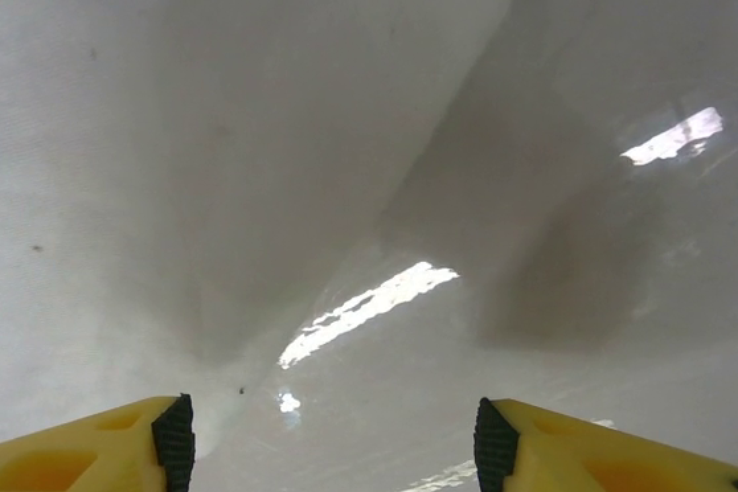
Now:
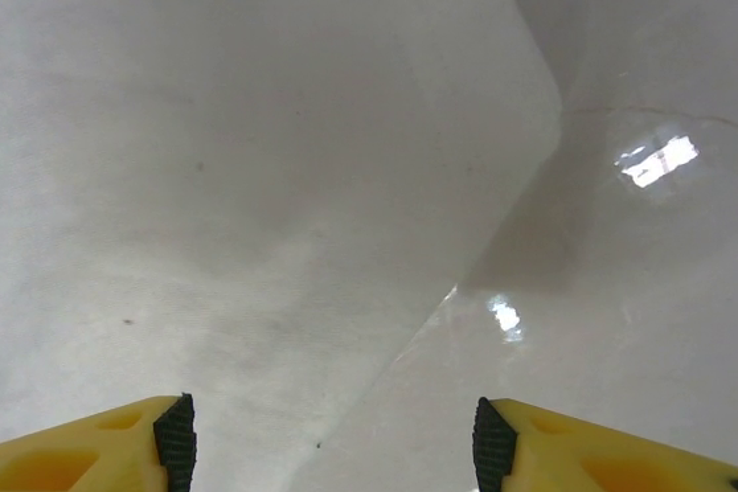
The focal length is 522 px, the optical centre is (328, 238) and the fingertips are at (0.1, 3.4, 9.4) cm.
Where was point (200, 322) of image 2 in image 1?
[112, 247]
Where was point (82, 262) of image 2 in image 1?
out of view
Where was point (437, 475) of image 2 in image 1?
[388, 430]
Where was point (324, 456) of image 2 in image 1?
[252, 405]
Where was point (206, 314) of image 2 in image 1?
[118, 237]
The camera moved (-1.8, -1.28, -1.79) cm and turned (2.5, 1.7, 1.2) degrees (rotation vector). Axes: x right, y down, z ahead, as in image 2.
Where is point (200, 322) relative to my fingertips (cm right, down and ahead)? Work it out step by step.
Same point in image 1: (112, 247)
Lens distortion: small
With the camera's turn undone = (112, 247) rotated by (-2.5, -1.7, -1.2) degrees = (94, 275)
Parallax in x = 94 − 200 = -106 px
Pixels from centre = 94 − 328 = -234 px
Depth = (focal length × move right − pixels from centre × move ahead) ÷ parallax = (522 × (-1.8) − (-234) × (-1.79)) ÷ (-106) = (-939.6 − 418.86) ÷ (-106) = -1358.46 ÷ (-106) = 12.8 cm
Right of the camera = (x − centre x) × depth ÷ focal length = (200 − 328) × 12.8 ÷ 522 = -3.1 cm
Down from the camera = (y − centre y) × depth ÷ focal length = (322 − 238) × 12.8 ÷ 522 = 2.1 cm
Offset = (right, down, depth) − fingertips = (-3.1, 2.1, 12.8) − (0.1, 3.4, 9.4) = (-3.2, -1.3, 3.4) cm
Would closing now pinch that exact spot? no
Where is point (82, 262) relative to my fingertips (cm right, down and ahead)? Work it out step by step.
Same point in image 1: out of view, so can't triangulate
Depth ≈ 12.7 cm
Right of the camera = (x − centre x) × depth ÷ focal length = (82 − 328) × 12.7 ÷ 522 = -6.0 cm
Down from the camera = (y − centre y) × depth ÷ focal length = (262 − 238) × 12.7 ÷ 522 = 0.6 cm
Offset = (right, down, depth) − fingertips = (-6.0, 0.6, 12.7) − (0.1, 3.4, 9.4) = (-6.1, -2.8, 3.3) cm
Would closing now pinch that exact spot? no
